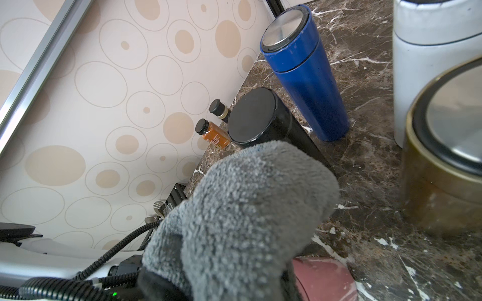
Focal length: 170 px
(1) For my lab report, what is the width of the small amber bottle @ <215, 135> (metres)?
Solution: 0.051 metres
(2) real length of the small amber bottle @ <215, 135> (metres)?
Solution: 0.111 metres
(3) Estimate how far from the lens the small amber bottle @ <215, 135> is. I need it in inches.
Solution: 19.0 inches
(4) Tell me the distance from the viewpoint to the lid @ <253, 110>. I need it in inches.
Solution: 6.6 inches
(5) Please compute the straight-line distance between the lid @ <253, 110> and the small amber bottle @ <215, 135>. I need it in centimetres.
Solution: 32.5 centimetres
